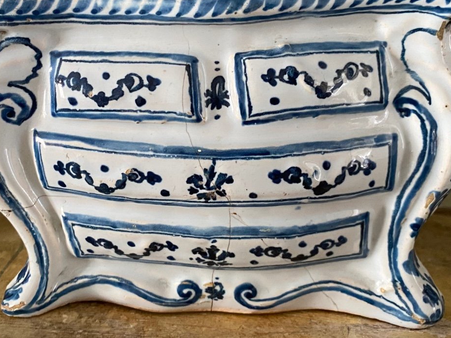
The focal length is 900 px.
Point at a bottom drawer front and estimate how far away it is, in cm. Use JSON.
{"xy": [217, 243], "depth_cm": 38.8}
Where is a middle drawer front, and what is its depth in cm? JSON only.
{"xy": [216, 169], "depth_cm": 37.4}
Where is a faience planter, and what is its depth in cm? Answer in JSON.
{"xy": [215, 138], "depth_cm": 37.3}
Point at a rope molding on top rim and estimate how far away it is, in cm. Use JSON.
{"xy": [211, 2], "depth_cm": 36.3}
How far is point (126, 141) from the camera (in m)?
0.38
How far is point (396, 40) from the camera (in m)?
0.38
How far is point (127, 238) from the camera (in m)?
0.39
